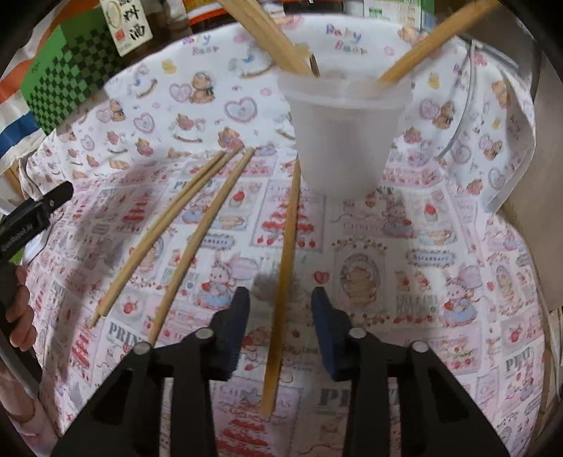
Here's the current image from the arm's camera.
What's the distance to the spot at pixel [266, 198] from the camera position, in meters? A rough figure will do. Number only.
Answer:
0.19
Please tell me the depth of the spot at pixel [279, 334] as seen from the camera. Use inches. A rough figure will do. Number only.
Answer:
5
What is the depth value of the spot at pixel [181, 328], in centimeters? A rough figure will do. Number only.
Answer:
13
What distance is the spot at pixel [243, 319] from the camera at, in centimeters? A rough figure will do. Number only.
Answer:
10
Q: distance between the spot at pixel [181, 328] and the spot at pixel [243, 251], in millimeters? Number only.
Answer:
73
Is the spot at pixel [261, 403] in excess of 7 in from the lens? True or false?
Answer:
False.
